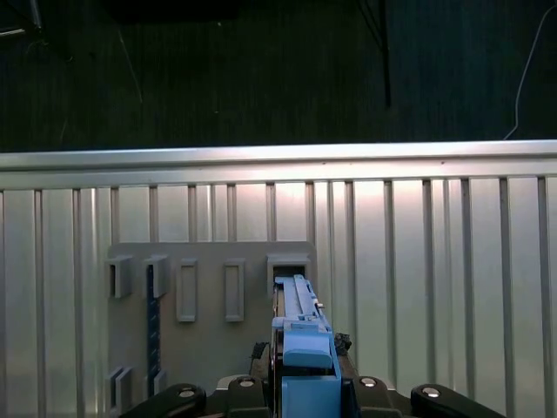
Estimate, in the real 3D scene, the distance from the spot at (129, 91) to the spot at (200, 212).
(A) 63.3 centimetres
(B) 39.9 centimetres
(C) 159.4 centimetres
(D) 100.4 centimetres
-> (D) 100.4 centimetres
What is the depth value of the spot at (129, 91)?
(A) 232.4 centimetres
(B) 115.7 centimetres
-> (B) 115.7 centimetres
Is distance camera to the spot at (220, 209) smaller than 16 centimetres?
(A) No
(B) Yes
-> (A) No
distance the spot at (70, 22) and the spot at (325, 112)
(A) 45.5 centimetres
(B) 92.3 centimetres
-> (B) 92.3 centimetres
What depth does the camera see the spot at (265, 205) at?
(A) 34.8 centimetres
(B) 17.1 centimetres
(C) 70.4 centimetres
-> (A) 34.8 centimetres
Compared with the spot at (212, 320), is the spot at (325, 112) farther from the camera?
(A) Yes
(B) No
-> (A) Yes
